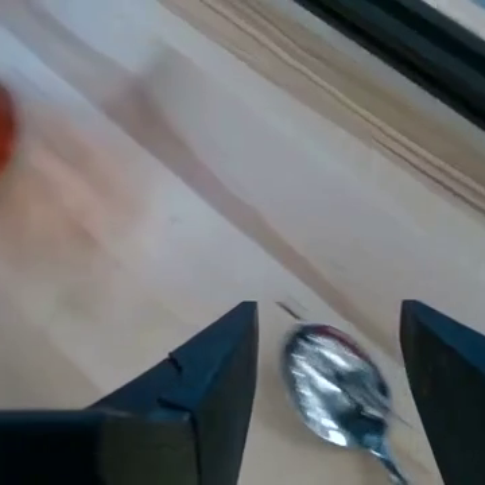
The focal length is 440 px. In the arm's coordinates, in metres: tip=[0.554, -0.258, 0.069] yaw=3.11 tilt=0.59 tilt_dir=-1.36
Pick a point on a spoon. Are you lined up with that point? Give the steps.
Spoon: pixel (334, 379)
Spot straight below the gripper: (346, 325)
Gap right in the picture: about -0.004 m
Gap up in the picture: about -0.019 m
Picture right, in the arm's axes = (cos(yaw), sin(yaw)) = (cos(3.11), sin(3.11)) = (-1.000, 0.032)
Picture up, in the arm's axes = (-sin(yaw), cos(yaw)) = (-0.032, -1.000)
Move = gap right * picture right + gap up * picture up = -0.004 * (-1.000, 0.032) + (-0.019) * (-0.032, -1.000) = (0.005, 0.019) m
Target = tip + move = (0.554, -0.258) + (0.005, 0.019) = (0.559, -0.239) m
Distance to move = sqrt(0.005^2 + 0.019^2) = 0.01965 m
Lined up (within 0.02 m)? 0.01965 < 0.02, so yes
